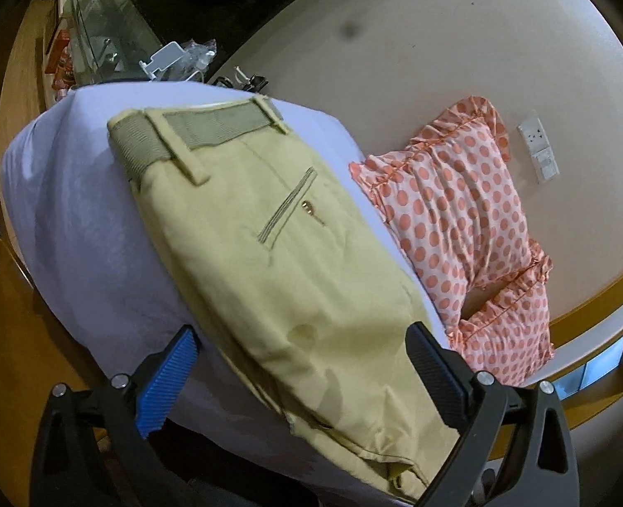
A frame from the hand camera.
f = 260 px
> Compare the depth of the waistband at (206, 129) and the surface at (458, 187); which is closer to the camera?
the waistband at (206, 129)
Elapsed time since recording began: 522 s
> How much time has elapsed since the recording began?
522 s
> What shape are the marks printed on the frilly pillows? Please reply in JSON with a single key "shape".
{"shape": "round dots"}
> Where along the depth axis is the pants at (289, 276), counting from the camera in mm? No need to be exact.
approximately 125 mm
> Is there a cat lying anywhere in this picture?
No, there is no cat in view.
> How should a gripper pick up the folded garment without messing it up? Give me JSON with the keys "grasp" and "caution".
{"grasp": "pinch several layers of the fabric together and lift slowly", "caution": "avoid catching only the top layer, or it may unfold"}
